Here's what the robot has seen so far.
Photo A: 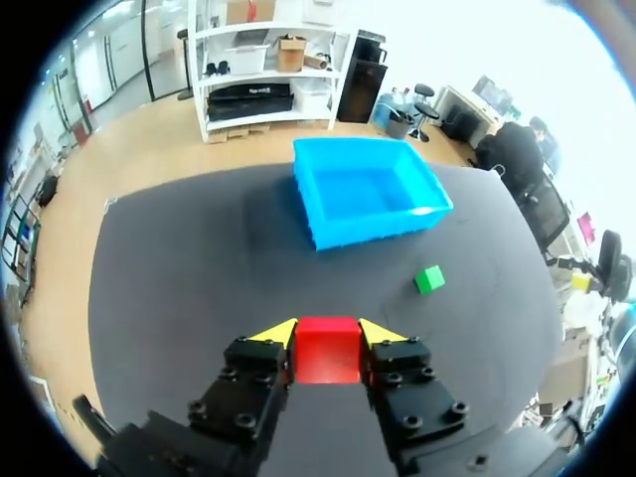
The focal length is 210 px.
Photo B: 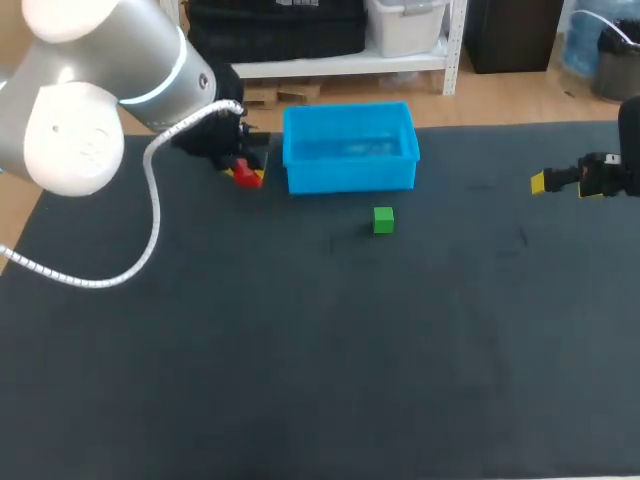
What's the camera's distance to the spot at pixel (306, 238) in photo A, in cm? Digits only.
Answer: 30.0
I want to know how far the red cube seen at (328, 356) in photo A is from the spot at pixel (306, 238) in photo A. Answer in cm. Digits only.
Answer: 21.8
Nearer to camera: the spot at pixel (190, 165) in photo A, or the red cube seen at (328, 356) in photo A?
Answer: red cube seen at (328, 356) in photo A
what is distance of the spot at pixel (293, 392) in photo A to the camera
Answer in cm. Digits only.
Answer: 19.6
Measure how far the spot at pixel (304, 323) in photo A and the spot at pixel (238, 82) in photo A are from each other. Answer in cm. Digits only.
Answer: 200.2
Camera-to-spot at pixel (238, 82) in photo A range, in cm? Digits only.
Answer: 129.1
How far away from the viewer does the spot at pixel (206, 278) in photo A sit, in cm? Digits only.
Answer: 24.4
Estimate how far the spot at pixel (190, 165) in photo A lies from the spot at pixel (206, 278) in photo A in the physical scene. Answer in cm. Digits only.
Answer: 143.9
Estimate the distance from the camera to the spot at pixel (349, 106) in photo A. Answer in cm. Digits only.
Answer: 164.4
